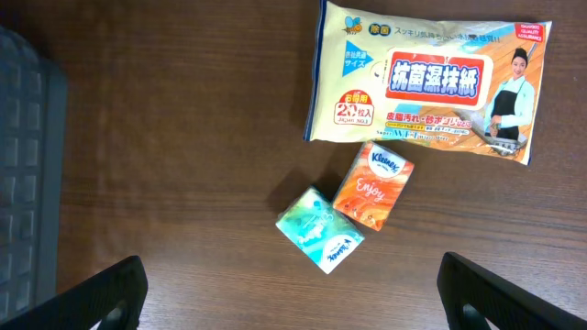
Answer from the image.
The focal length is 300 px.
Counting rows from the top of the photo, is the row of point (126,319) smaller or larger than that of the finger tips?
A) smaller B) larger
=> B
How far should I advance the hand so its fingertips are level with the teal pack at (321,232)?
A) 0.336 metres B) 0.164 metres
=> B
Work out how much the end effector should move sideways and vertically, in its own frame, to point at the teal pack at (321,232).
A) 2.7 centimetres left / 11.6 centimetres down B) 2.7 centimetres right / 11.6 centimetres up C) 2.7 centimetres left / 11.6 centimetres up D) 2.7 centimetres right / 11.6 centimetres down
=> D
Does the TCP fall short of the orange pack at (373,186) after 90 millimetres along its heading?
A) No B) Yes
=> B
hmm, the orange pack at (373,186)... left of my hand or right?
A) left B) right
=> B
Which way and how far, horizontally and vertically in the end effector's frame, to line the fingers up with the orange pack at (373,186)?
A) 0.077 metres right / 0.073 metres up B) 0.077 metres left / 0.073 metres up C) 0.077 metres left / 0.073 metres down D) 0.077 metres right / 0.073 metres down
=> D
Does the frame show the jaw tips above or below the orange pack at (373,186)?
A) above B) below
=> B
